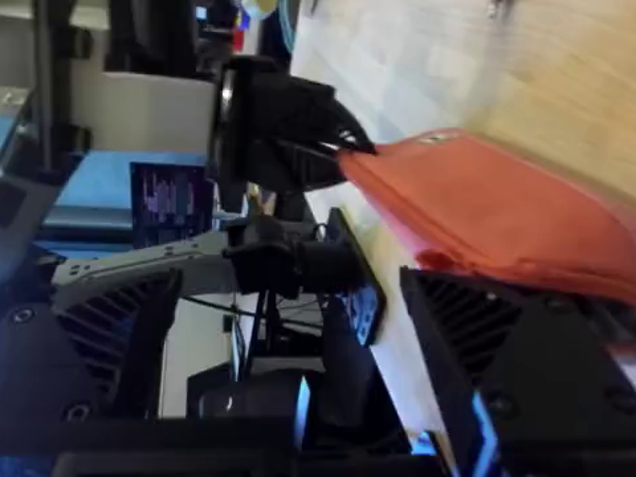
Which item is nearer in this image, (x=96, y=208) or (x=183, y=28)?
(x=183, y=28)

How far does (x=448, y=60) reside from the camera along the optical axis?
407 mm

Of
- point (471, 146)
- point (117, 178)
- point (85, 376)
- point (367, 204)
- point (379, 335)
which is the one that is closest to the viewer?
point (85, 376)

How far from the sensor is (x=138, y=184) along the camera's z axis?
2095mm

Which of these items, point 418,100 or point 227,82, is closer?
point 227,82

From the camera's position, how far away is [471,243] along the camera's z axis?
8.99 inches

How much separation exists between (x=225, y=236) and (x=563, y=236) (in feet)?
1.269

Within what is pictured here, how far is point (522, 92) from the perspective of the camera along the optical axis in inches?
12.66

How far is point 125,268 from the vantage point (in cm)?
51.3

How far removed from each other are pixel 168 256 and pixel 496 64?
1.182ft

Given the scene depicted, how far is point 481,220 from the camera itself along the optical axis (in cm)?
24.3

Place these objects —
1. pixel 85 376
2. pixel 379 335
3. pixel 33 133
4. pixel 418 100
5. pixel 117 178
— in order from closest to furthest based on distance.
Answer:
1. pixel 85 376
2. pixel 33 133
3. pixel 418 100
4. pixel 379 335
5. pixel 117 178

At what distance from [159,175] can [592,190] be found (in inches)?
79.90

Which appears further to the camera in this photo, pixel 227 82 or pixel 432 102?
pixel 432 102

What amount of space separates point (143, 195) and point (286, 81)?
1914mm

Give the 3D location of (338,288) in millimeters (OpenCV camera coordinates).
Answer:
(23, 58, 573)

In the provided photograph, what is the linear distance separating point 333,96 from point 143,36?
157 mm

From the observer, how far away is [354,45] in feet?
2.043

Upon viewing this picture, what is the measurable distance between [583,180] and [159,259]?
1.317 feet

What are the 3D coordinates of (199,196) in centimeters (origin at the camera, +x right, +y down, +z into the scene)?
(-53.4, -18.8, 214.8)

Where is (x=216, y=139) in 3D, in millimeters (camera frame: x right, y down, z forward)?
(-80, -78, 377)

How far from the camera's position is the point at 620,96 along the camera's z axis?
252 mm

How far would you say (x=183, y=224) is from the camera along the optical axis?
219.0 cm
